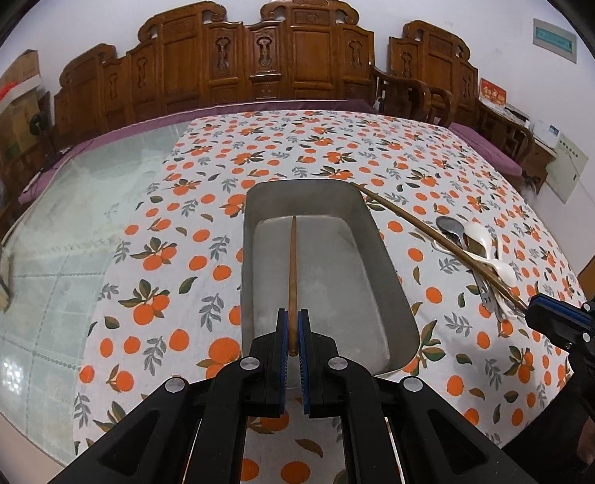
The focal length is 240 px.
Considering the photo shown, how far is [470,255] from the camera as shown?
0.255 m

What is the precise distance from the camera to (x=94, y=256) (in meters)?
0.254

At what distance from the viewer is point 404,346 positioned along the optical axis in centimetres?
16.5

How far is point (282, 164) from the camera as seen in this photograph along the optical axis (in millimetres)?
395

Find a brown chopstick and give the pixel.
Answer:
(292, 272)

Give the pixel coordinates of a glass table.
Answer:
(58, 244)

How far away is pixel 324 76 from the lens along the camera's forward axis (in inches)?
42.10

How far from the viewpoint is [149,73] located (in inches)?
36.09

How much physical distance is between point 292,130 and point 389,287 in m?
0.438

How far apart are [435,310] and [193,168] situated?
425 millimetres

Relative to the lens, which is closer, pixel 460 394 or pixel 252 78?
pixel 460 394

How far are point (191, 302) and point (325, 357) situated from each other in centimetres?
17.5

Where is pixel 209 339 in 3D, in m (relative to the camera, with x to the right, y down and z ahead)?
(-0.078, 0.086, 0.191)

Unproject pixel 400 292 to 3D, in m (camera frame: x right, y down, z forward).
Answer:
(0.081, 0.039, 0.174)

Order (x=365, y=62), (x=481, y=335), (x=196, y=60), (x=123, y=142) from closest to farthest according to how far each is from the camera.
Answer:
1. (x=481, y=335)
2. (x=123, y=142)
3. (x=196, y=60)
4. (x=365, y=62)

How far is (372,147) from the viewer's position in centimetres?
46.6

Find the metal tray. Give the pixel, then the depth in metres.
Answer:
(387, 272), 0.198 metres

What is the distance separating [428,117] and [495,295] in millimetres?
917

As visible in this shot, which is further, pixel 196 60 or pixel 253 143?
pixel 196 60

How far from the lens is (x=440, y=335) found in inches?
7.69
